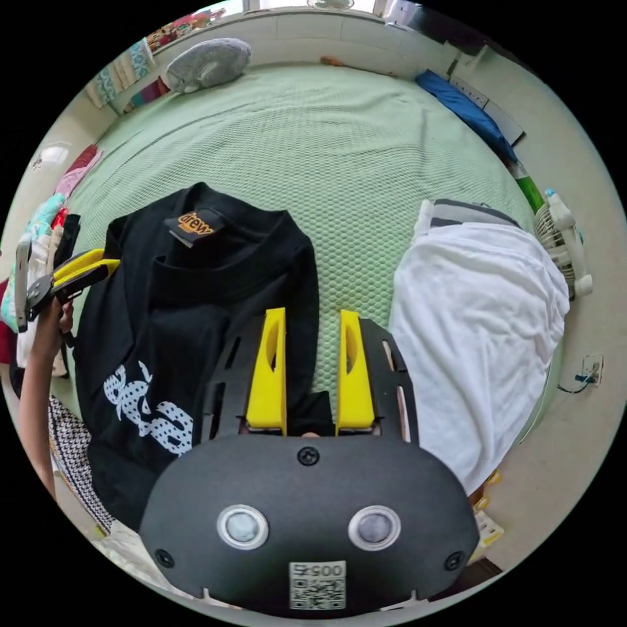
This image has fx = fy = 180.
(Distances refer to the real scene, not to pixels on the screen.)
Pixel 331,300 lies at a distance from pixel 419,249 of about 0.096 m.
Pixel 331,300 is at a depth of 0.173 m.
Along the camera's viewing axis, pixel 419,249 is 0.144 m out.
